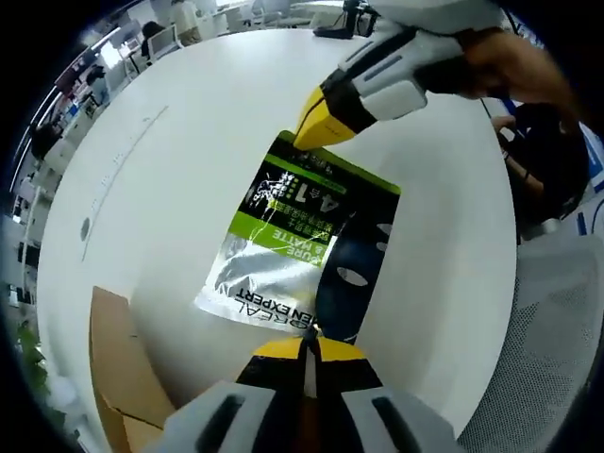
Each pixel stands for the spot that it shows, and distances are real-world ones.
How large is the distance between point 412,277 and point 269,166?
14.7cm

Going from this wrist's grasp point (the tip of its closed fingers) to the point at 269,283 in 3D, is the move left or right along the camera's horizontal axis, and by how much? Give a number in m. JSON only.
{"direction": "left", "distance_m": 0.027}

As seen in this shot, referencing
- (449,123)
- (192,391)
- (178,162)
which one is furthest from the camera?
(449,123)

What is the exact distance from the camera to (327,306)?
137 mm

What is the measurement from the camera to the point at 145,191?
16.5 centimetres

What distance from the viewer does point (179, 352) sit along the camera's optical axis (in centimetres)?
12.8

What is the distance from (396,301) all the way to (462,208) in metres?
0.125

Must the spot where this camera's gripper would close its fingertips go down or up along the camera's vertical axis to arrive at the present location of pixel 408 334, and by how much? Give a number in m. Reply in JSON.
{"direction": "down", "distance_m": 0.019}

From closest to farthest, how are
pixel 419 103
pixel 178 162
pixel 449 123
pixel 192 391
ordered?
pixel 419 103 → pixel 192 391 → pixel 178 162 → pixel 449 123

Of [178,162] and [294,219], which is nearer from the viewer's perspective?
[294,219]

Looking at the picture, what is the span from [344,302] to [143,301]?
18.8 cm

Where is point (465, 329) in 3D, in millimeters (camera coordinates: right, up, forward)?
(144, -78, 132)

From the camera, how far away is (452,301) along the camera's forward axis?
13.9 centimetres

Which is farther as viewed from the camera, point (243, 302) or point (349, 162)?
point (349, 162)

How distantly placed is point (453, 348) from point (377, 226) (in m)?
0.135

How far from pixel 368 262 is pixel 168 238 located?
178 mm

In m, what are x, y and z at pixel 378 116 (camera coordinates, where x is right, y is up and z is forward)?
(0.036, 0.070, 0.086)

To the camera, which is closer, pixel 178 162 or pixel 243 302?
pixel 243 302

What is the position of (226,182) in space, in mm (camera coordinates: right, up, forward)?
(-77, 58, 164)

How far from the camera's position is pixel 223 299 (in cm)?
13.4

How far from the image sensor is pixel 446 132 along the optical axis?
0.188 metres

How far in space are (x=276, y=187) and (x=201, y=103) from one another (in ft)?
0.701

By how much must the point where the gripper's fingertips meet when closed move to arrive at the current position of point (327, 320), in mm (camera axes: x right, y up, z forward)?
(14, -3, 11)

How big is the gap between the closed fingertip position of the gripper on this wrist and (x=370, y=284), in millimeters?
54

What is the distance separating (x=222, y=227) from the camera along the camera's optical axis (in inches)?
6.04

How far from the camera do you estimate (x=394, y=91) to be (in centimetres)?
6.8

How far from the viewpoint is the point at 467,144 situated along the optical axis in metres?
0.186
